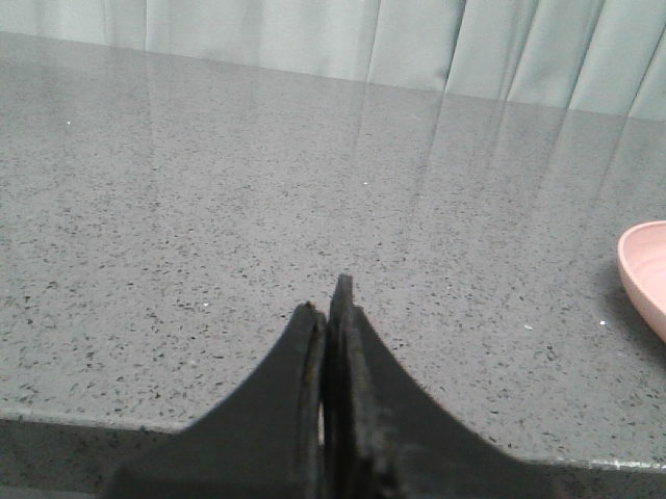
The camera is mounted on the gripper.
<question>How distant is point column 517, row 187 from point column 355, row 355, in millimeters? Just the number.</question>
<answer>381</answer>
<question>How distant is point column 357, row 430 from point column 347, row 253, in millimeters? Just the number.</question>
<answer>230</answer>
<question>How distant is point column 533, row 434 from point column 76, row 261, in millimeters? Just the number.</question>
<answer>223</answer>
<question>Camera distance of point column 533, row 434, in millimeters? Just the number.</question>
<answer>197</answer>
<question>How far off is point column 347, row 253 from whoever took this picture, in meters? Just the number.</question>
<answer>0.301</answer>
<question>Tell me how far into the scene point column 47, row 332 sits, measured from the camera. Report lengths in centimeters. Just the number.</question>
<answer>21.1</answer>
